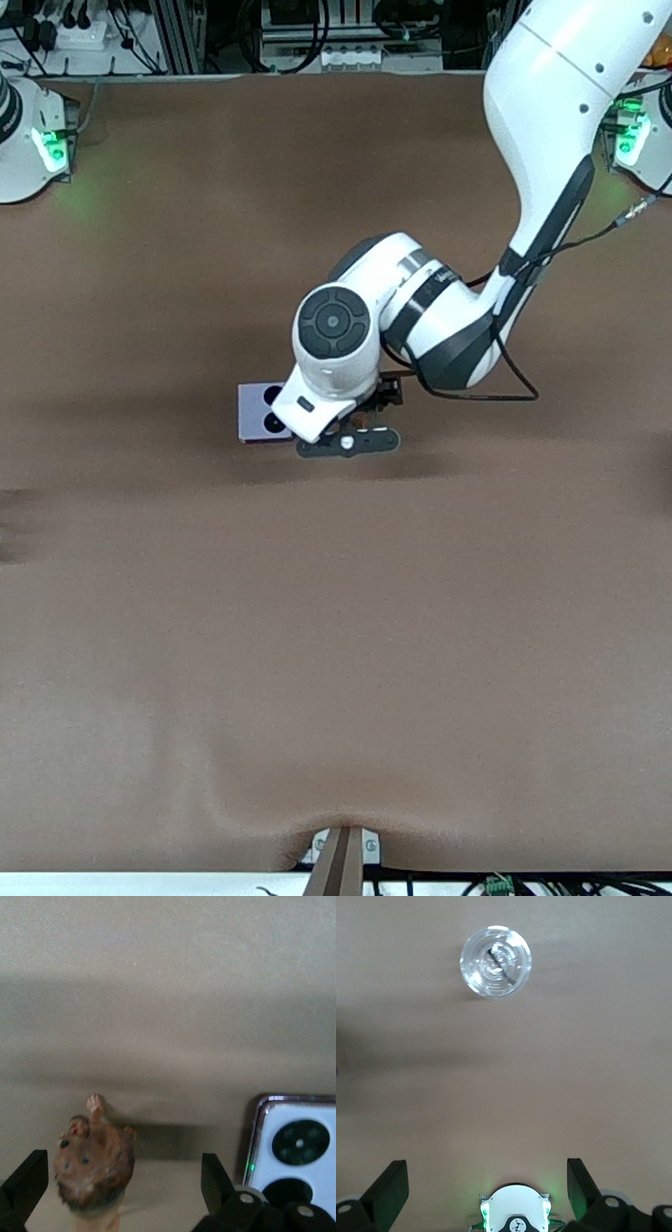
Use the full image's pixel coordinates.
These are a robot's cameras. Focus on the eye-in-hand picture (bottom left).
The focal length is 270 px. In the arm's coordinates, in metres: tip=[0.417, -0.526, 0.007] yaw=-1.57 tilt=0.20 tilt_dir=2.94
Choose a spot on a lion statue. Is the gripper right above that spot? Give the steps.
Lion statue: at (93, 1165)
Going straight down, the gripper lands at: (125, 1169)
Error right in the picture ≈ -0.009 m
Error up in the picture ≈ 0.030 m
Picture right, in the arm's axes = (cos(yaw), sin(yaw)) = (cos(-1.57), sin(-1.57)) = (0.001, -1.000)
Picture up, in the arm's axes = (-sin(yaw), cos(yaw)) = (1.000, 0.001)
Move = error right · picture right + error up · picture up = -0.009 · (0.001, -1.000) + 0.030 · (1.000, 0.001) = (0.030, 0.009) m
New position = tip + move = (0.417, -0.526) + (0.030, 0.009) = (0.447, -0.517) m
Distance to move = √(0.030² + 0.009²) = 0.031 m
Lined up (within 0.02 m)? 0.031 ≥ 0.02, so no
